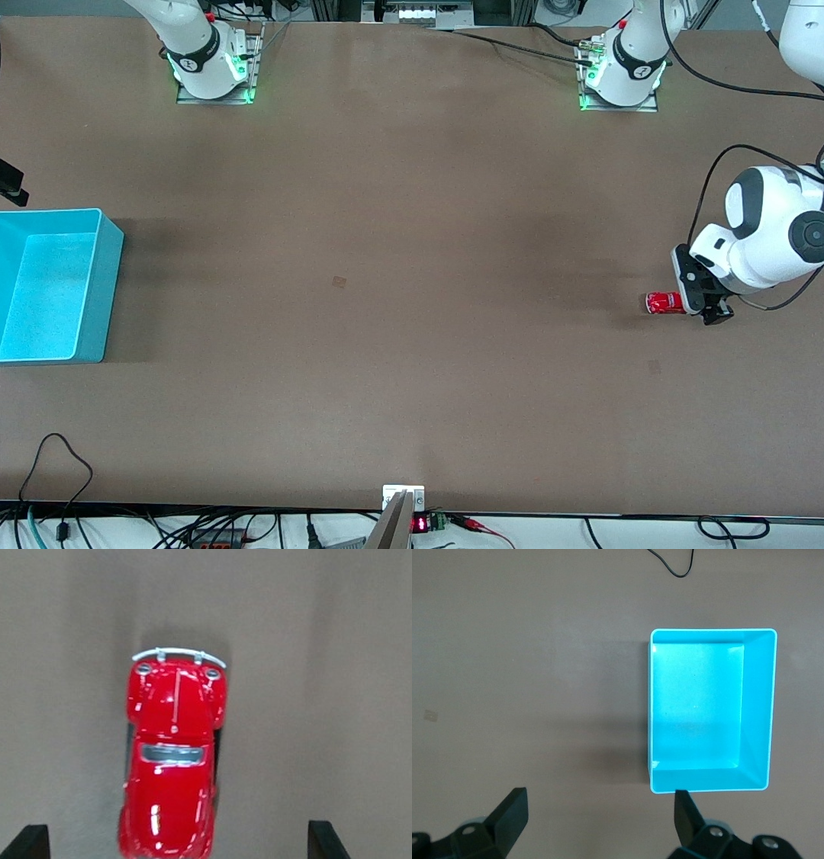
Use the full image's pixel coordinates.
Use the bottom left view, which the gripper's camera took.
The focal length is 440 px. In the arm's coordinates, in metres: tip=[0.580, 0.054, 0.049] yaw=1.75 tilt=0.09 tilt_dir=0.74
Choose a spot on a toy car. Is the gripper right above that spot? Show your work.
Toy car: pixel (172, 768)
Spot straight below the gripper: (182, 804)
Error right in the picture ≈ -0.003 m
Error up in the picture ≈ 0.016 m
Picture right, in the arm's axes = (cos(yaw), sin(yaw)) = (cos(1.75), sin(1.75)) = (-0.178, 0.984)
Picture up, in the arm's axes = (-sin(yaw), cos(yaw)) = (-0.984, -0.178)
Move = error right × picture right + error up × picture up = -0.003 × (-0.178, 0.984) + 0.016 × (-0.984, -0.178) = (-0.015, -0.006) m
Goal = tip + move = (0.580, 0.054) + (-0.015, -0.006) = (0.565, 0.048) m
Distance to move = √((-0.015)² + (-0.006)²) = 0.016 m
Lined up (within 0.02 m)? 0.016 < 0.02, so yes
